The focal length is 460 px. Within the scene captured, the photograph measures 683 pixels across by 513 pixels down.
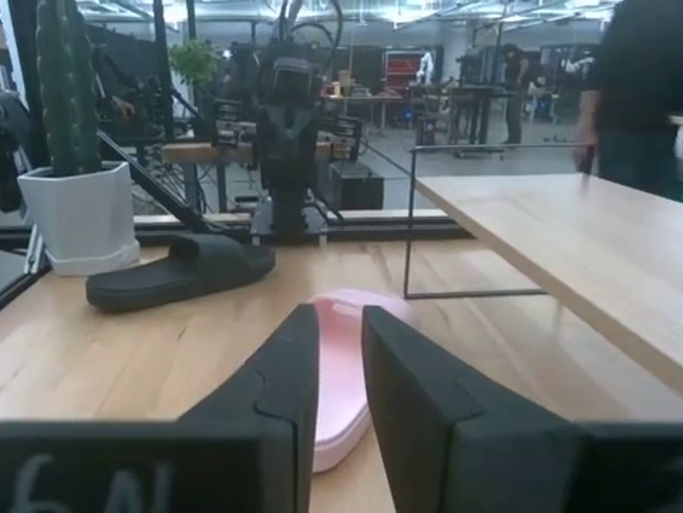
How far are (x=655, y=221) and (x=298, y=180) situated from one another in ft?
1.59

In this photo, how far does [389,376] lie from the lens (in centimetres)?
8.6

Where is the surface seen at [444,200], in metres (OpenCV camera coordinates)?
(0.091, -0.051, 0.426)

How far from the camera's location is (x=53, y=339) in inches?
18.21

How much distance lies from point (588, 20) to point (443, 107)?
1346 millimetres

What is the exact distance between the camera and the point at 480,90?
4156mm

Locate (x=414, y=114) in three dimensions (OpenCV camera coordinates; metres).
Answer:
(0.637, -1.255, 4.169)

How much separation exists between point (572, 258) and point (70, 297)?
555 mm

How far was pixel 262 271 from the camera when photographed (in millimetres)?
607

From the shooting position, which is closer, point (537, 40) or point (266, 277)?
point (266, 277)

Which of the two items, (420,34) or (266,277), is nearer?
(266,277)

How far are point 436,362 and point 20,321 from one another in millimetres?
575

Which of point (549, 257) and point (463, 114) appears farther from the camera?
point (463, 114)

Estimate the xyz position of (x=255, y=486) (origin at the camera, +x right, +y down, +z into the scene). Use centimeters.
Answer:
(-0.8, 2.0, 4.0)

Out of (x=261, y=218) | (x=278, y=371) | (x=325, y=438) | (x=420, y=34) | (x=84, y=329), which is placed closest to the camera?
(x=278, y=371)

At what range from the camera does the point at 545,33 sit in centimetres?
404.8

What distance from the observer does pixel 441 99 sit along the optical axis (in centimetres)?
415.0

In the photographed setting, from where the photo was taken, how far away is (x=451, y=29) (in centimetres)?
400.4

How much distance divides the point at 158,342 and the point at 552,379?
1.231ft

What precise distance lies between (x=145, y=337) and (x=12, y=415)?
0.14 m

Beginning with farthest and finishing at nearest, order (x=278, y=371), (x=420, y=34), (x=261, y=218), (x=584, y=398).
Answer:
(x=420, y=34) → (x=261, y=218) → (x=584, y=398) → (x=278, y=371)

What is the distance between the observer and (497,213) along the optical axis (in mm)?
383

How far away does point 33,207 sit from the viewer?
59.2 cm
